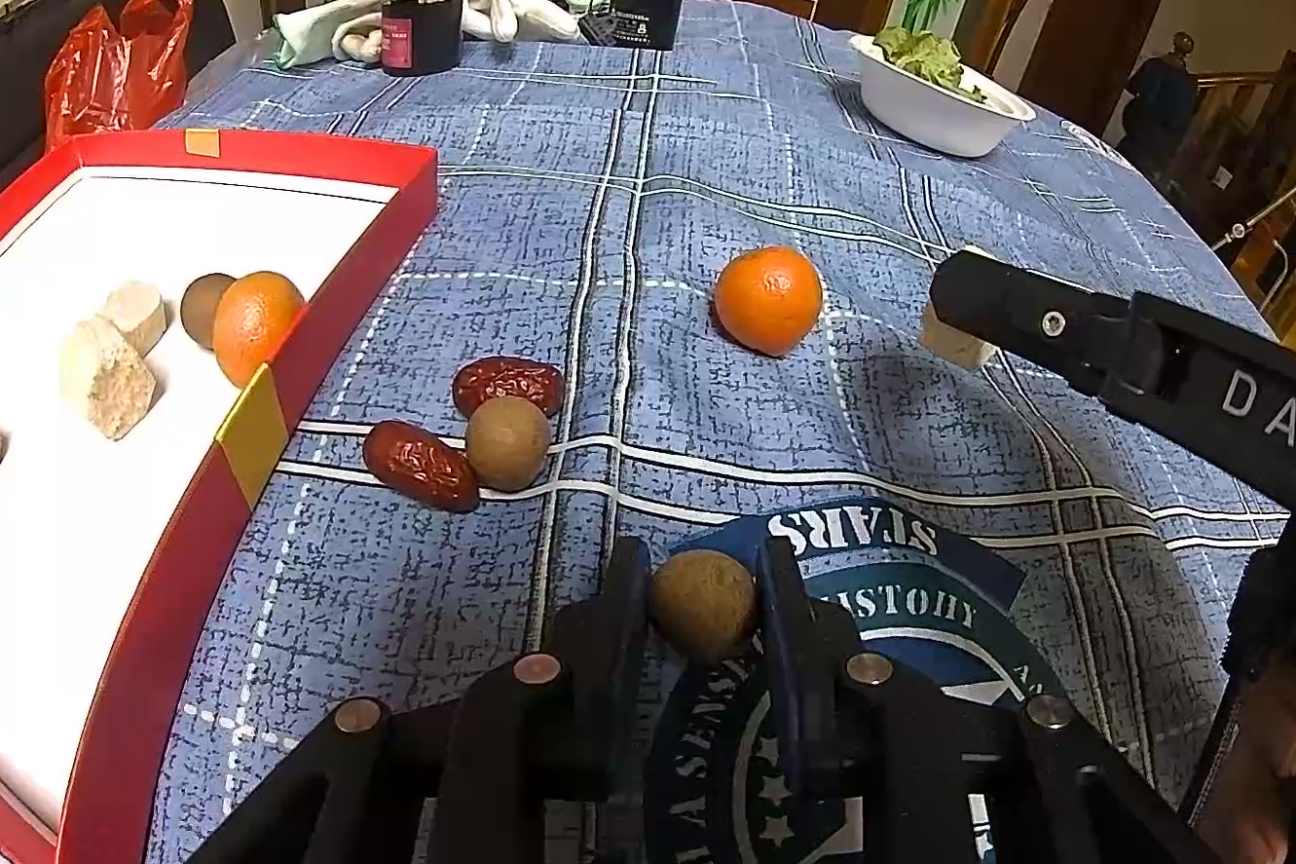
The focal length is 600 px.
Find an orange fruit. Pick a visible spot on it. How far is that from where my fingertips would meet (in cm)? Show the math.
Where the fingertips would meet: pixel (701, 553), depth ≈ 13.1 cm
Orange fruit: pixel (770, 287), depth ≈ 17.9 cm
Ahead = object depth − fingertip depth = 17.9 − 13.1 = 4.8 cm
Right of the fingertips ≈ 2.1 cm
Down from the fingertips ≈ -6.8 cm
Distance = √(ahead² + right² + down²) = √(4.8² + 2.1² + (-6.8)²) = 8.6 cm
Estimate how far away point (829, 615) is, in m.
0.093
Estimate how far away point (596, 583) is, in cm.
12.7
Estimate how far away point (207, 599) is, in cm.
9.8
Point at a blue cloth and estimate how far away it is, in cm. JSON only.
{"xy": [603, 182], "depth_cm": 24.8}
